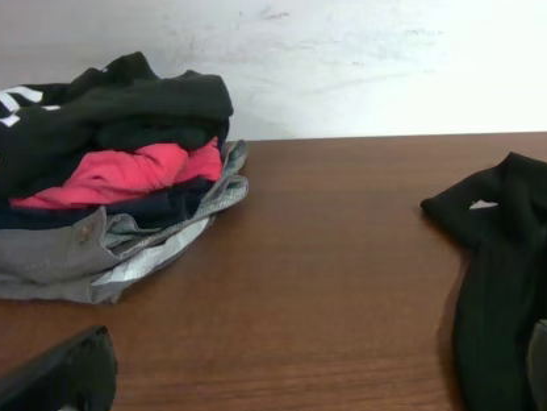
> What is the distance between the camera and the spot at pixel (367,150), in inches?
22.4
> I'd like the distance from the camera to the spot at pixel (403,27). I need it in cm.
53.0
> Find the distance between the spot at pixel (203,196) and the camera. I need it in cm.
42.3
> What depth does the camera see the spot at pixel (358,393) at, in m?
0.269
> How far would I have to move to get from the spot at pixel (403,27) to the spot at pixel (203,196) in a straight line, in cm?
34.0
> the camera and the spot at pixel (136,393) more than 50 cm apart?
no
